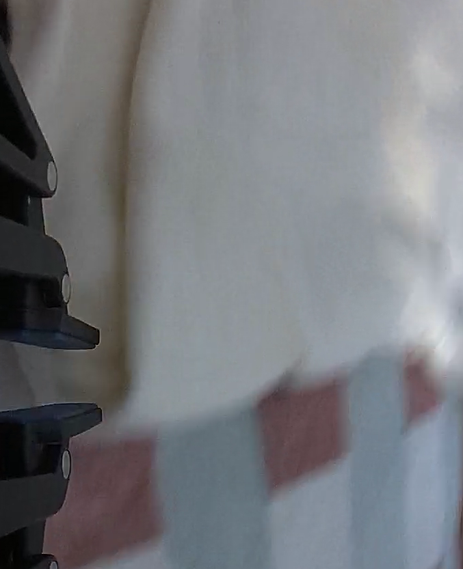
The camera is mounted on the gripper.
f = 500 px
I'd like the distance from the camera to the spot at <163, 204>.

18.3cm.

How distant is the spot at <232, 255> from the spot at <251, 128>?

6.6cm.

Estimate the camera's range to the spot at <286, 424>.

27.3cm.

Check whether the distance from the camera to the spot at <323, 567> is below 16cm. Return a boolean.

False

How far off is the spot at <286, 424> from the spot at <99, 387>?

14.1cm.

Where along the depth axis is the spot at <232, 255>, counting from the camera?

20.2cm.

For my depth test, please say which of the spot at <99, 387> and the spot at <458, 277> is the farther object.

The spot at <458, 277>.

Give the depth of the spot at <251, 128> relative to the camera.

22.6cm.

